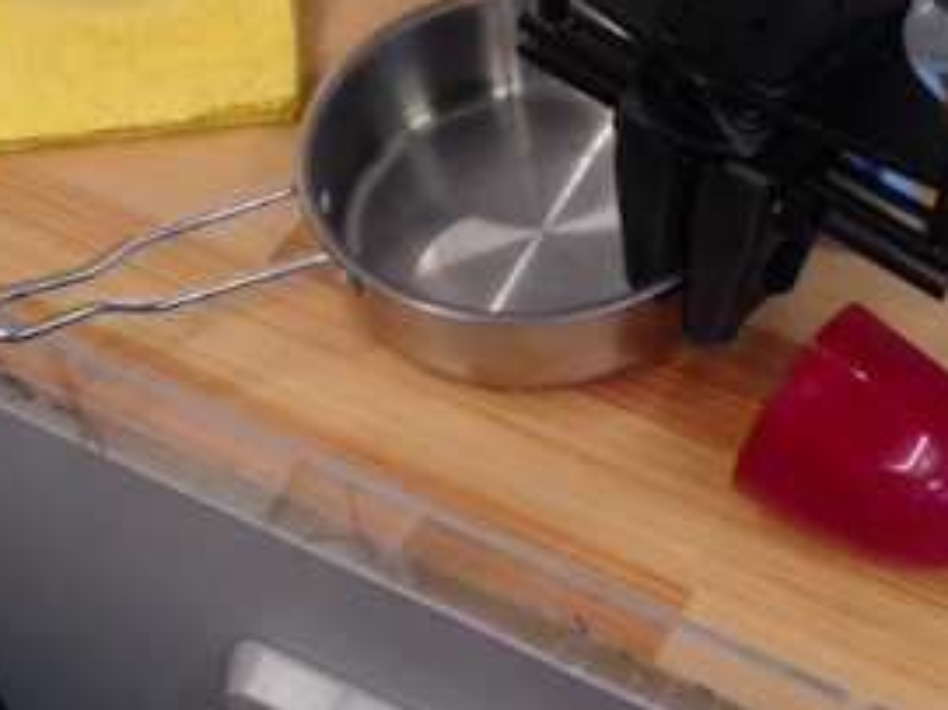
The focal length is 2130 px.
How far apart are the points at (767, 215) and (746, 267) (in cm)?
1.5
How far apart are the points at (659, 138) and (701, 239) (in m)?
0.040
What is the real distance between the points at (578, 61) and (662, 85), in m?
0.022
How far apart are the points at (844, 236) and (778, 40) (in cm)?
4.3
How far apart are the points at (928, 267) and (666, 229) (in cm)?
5.7
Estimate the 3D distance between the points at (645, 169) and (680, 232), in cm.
2.2
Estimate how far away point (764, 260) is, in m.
0.393
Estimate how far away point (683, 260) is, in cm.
42.5
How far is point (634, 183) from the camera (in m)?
0.405
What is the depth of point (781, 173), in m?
0.383
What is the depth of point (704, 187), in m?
0.417
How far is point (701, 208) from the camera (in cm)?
42.0
